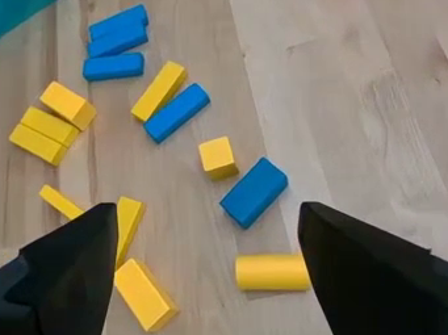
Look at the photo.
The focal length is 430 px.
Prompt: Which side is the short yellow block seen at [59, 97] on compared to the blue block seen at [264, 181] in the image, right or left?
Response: left

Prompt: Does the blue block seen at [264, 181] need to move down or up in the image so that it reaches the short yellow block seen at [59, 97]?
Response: up

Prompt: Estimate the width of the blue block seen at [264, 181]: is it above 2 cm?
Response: yes

